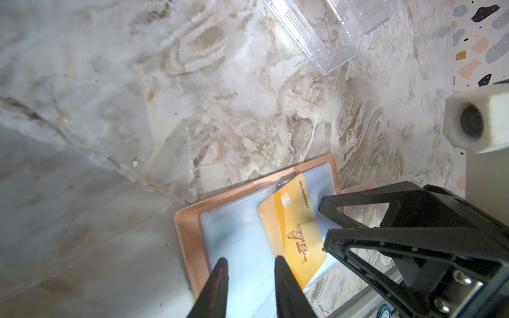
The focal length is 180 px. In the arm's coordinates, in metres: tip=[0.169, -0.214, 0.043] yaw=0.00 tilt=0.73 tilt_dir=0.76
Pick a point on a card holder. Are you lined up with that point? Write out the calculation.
Card holder: at (190, 239)
Where the gripper would land if lowered straight down: (223, 248)
Error right in the picture ≈ -0.022 m
Error up in the picture ≈ 0.008 m
Picture right, in the arm's axes = (cos(yaw), sin(yaw)) = (cos(0.00), sin(0.00)) = (1.000, 0.000)
Picture up, in the arm's axes = (-sin(yaw), cos(yaw)) = (0.000, 1.000)
Move = error right × picture right + error up × picture up = -0.022 × (1.000, 0.000) + 0.008 × (0.000, 1.000) = (-0.022, 0.008) m
Goal = tip + move = (0.169, -0.214) + (-0.022, 0.008) = (0.147, -0.206) m
Length of the move = √((-0.022)² + 0.008²) = 0.023 m
Lined up (within 0.02 m)? 0.023 ≥ 0.02, so no
